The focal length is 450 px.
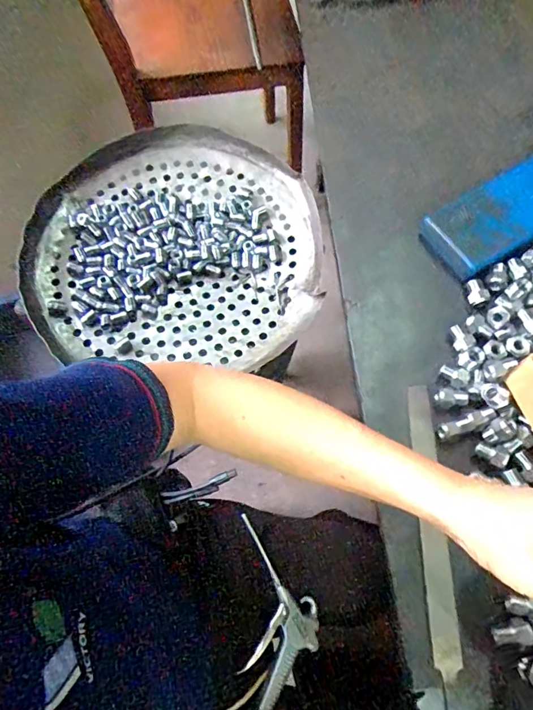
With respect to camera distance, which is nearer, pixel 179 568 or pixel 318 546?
pixel 179 568

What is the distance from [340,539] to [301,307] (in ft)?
0.997

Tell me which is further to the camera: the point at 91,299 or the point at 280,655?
the point at 91,299

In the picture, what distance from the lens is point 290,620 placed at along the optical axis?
522 mm

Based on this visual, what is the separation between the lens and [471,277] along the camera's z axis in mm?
510

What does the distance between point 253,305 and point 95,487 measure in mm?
289

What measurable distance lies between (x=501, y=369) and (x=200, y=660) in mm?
444

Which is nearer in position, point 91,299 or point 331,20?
point 91,299

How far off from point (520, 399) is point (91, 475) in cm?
44.9

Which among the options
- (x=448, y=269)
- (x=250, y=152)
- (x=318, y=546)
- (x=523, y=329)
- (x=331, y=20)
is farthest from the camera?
(x=331, y=20)

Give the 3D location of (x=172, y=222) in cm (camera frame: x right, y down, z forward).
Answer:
(-12.7, -18.0, 61.3)

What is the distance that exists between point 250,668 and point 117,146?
69.9 centimetres

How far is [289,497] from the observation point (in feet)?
3.326

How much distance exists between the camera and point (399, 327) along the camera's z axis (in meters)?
0.519

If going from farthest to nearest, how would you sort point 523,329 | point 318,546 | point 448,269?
point 318,546, point 448,269, point 523,329

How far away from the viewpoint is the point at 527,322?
0.468m

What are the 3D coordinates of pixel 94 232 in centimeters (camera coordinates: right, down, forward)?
(-23.1, -16.5, 60.6)

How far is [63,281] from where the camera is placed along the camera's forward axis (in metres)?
0.577

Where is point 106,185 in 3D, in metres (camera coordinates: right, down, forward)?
(-0.226, -0.240, 0.636)

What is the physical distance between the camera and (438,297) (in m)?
0.514

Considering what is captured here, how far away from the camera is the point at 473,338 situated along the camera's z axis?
477 millimetres

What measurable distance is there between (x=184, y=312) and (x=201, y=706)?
1.445ft

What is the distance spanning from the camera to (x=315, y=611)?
536mm
